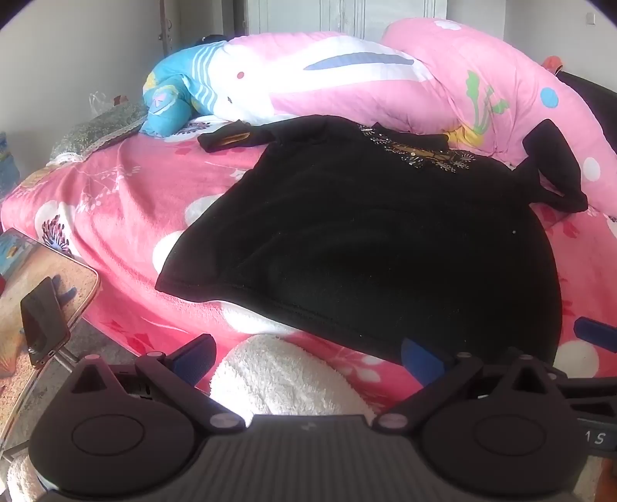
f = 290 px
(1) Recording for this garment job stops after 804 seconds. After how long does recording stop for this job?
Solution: Recording stops after 804 seconds.
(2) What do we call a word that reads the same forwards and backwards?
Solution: A word that reads the same both ways is called a palindrome.
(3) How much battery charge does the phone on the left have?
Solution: Can't tell from the photo.
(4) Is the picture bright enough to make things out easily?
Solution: Yes, it's well lit.
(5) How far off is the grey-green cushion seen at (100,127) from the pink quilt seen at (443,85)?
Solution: 972 millimetres.
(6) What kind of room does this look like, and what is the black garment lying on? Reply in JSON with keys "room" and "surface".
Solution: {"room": "bedroom", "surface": "bed"}
